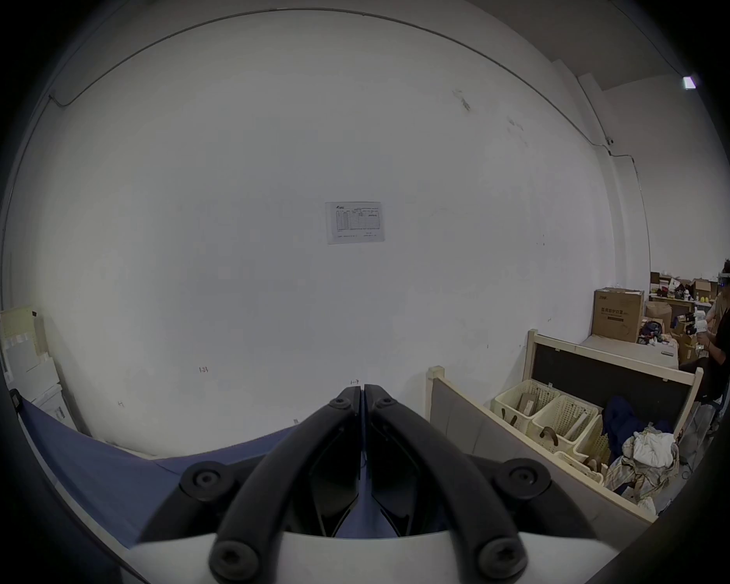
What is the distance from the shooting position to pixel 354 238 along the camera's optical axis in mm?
819

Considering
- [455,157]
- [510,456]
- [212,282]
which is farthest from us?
[455,157]

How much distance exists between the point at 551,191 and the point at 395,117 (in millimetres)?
1321

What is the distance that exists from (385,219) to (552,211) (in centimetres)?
139.2

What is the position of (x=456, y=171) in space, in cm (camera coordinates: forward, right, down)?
(92.0, 44.5, -59.2)

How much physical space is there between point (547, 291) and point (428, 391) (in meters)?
1.119

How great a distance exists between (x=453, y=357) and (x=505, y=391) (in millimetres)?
583

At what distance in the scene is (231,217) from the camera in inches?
26.96

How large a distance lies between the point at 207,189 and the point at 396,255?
79.5cm

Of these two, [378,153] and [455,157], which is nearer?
[378,153]

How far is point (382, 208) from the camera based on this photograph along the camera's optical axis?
837 millimetres

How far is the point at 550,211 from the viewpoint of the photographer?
1.170m

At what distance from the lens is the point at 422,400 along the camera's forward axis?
37.59 inches

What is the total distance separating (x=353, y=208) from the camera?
807mm

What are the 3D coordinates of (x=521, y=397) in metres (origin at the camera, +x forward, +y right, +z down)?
(1.148, 1.057, 0.717)

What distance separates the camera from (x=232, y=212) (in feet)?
2.244

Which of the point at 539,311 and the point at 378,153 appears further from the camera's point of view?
the point at 539,311

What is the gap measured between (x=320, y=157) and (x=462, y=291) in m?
0.844

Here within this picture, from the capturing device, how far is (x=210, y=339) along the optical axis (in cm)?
69.2

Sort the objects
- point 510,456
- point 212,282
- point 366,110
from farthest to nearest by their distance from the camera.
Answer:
point 366,110 > point 212,282 > point 510,456

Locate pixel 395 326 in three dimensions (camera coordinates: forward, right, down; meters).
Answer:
(0.889, 0.124, 0.139)

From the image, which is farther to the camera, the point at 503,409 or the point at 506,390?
the point at 506,390

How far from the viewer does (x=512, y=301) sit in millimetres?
1082
